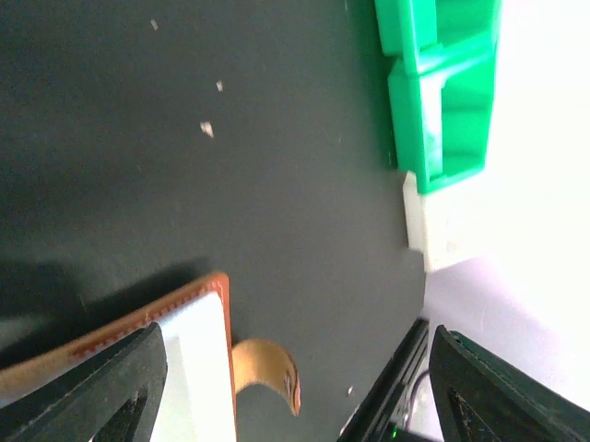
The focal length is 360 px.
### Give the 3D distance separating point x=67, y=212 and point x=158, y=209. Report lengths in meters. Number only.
0.028

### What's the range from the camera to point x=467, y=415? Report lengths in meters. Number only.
0.079

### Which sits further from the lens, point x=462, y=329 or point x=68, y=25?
point x=462, y=329

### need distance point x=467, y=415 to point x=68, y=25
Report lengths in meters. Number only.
0.131

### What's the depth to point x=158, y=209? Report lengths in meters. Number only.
0.116

